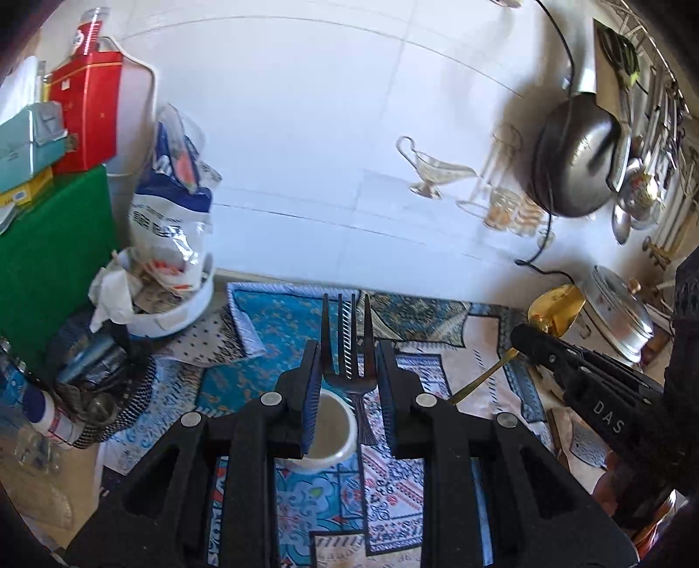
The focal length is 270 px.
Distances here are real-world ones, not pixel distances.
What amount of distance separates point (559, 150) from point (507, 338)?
405mm

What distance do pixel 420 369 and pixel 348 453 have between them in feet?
0.807

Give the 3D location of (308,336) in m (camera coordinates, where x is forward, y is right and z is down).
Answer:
(0.437, -0.070, 0.091)

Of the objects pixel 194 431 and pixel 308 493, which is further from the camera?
pixel 308 493

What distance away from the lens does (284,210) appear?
1.255 ft

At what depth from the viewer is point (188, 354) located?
31.8 centimetres

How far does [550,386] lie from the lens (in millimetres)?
443

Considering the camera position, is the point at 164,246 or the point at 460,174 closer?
the point at 164,246

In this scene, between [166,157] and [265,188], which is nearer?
[166,157]

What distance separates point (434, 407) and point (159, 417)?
0.360 meters

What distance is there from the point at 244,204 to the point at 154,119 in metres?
0.210

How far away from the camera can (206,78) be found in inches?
9.60

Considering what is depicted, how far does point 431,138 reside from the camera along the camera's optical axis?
319 mm

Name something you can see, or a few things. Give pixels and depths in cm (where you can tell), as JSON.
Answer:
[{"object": "white ceramic cup", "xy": [328, 437], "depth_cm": 24.7}, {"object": "pan", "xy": [572, 162]}, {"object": "spoon", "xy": [555, 306], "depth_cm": 14.3}, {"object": "dark metal fork", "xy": [351, 382]}, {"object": "patterned mat", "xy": [271, 350], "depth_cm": 39.7}, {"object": "green board", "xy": [48, 271]}]

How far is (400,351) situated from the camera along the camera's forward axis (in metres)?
0.457

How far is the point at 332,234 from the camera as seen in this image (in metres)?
0.413

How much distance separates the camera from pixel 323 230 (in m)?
0.407

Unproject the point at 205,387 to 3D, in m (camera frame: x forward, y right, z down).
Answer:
(0.315, -0.202, 0.148)
